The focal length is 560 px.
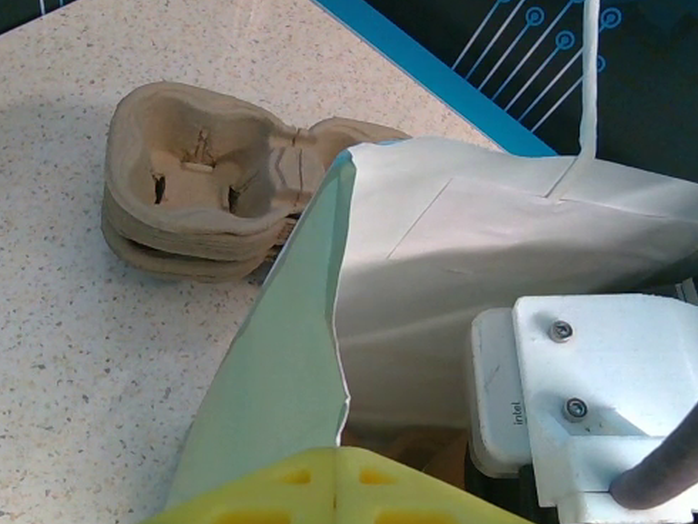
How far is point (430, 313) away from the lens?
20.1 centimetres

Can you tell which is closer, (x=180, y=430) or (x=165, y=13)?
(x=180, y=430)

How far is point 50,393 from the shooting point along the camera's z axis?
0.311 m

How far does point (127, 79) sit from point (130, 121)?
0.524ft

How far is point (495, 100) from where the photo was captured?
614 mm

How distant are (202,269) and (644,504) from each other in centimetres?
26.5

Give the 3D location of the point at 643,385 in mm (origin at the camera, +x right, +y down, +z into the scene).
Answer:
(70, 29, 133)

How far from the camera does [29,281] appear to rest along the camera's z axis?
13.27 inches

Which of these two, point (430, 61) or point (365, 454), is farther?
point (430, 61)

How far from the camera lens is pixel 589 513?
0.370ft

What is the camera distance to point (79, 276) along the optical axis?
1.149 ft

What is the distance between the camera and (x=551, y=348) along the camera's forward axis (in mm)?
138

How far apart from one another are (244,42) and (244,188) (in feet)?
0.733

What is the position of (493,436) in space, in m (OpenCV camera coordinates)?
(0.034, 0.042, 0.132)

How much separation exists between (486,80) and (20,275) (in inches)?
19.19

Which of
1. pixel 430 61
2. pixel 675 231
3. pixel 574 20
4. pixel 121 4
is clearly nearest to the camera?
pixel 675 231

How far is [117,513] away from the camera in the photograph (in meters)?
0.296

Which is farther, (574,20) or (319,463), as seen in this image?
(574,20)

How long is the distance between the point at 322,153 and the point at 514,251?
0.209 meters

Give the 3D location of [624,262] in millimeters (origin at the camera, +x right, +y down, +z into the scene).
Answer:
(90, 0, 184)

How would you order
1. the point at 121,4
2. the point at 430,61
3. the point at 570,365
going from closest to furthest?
the point at 570,365 → the point at 121,4 → the point at 430,61

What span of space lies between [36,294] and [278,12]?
0.362 metres

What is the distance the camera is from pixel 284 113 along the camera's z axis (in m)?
0.483
